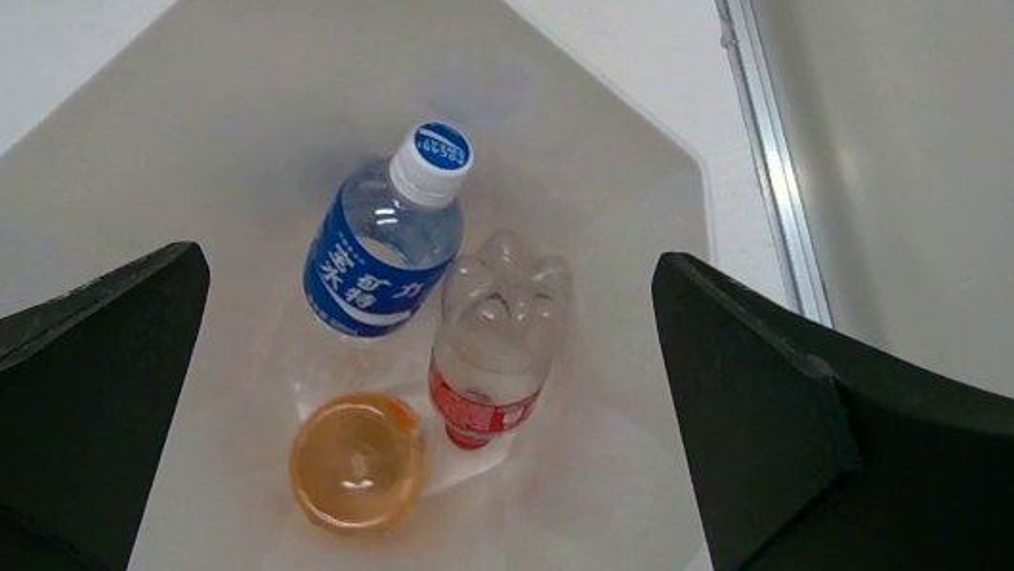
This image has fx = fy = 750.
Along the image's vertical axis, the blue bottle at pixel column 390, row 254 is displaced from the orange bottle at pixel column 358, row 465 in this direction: up.
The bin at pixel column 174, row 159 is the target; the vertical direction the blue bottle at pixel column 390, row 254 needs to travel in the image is up.
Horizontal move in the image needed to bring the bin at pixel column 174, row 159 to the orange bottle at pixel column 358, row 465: right.
